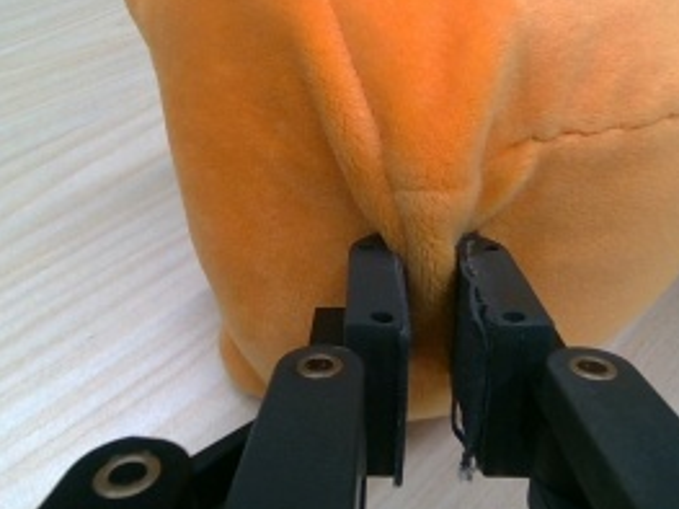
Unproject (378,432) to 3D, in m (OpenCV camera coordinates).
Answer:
(0.006, 0.026, 0.080)

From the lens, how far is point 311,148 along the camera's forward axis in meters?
0.095

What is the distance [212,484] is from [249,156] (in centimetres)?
5.5

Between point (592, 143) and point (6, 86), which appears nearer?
point (592, 143)

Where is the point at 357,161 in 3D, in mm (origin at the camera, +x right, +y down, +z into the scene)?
(3, -15, 90)

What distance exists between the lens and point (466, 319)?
3.40 inches

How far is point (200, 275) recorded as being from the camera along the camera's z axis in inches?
6.93

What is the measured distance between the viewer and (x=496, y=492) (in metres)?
0.137

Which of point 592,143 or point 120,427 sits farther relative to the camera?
point 120,427

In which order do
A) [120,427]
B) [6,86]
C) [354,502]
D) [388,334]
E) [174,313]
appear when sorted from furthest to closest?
[6,86], [174,313], [120,427], [388,334], [354,502]

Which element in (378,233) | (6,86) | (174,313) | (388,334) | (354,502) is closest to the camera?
(354,502)

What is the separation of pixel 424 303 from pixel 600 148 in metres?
0.048

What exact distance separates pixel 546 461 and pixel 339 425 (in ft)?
0.101

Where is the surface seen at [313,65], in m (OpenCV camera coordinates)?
(-0.004, -0.030, 0.089)

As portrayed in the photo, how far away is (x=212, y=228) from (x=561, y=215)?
2.56 inches

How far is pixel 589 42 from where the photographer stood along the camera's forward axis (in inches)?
3.99

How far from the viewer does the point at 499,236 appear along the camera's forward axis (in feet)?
0.330

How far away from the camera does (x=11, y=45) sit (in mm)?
248

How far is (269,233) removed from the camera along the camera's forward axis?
4.11 inches

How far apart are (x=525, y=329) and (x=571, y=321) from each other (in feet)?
0.172

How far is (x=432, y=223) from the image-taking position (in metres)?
0.092

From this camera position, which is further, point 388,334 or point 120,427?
point 120,427

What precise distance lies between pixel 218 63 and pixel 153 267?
0.097 meters
